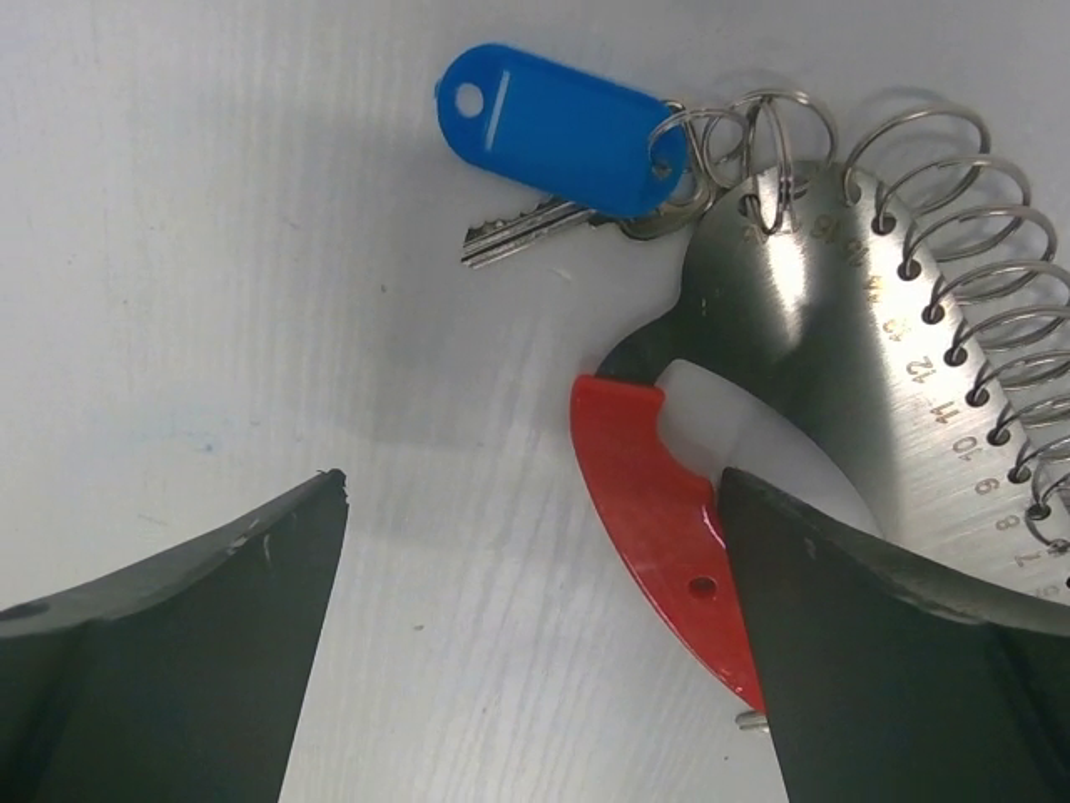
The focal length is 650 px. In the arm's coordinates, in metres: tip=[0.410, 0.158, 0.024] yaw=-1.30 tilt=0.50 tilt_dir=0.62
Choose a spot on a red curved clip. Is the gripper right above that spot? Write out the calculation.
Red curved clip: pixel (656, 506)
Spot straight below the gripper: (539, 463)
Gap right in the image ~ 0.028 m
Gap up in the image ~ -0.006 m
Image right, in the arm's axes = (cos(yaw), sin(yaw)) = (cos(-1.30), sin(-1.30)) = (0.267, -0.964)
Image up, in the arm's axes = (-sin(yaw), cos(yaw)) = (0.964, 0.267)
Move = gap right * image right + gap up * image up = 0.028 * (0.267, -0.964) + (-0.006) * (0.964, 0.267) = (0.002, -0.029) m
Goal = tip + move = (0.410, 0.158) + (0.002, -0.029) = (0.412, 0.129) m
Distance to move = sqrt(0.002**2 + (-0.029)**2) = 0.029 m
Lined up (within 0.02 m)? 0.029 >= 0.02, so no
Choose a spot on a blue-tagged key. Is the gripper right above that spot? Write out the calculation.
Blue-tagged key: pixel (559, 129)
Spot straight below the gripper: (539, 463)
Gap right in the image ~ 0.005 m
Gap up in the image ~ 0.075 m
Image right, in the arm's axes = (cos(yaw), sin(yaw)) = (cos(-1.30), sin(-1.30)) = (0.267, -0.964)
Image up, in the arm's axes = (-sin(yaw), cos(yaw)) = (0.964, 0.267)
Move = gap right * image right + gap up * image up = 0.005 * (0.267, -0.964) + 0.075 * (0.964, 0.267) = (0.074, 0.015) m
Goal = tip + move = (0.410, 0.158) + (0.074, 0.015) = (0.484, 0.173) m
Distance to move = sqrt(0.074**2 + 0.015**2) = 0.076 m
Lined up (within 0.02 m)? 0.076 >= 0.02, so no
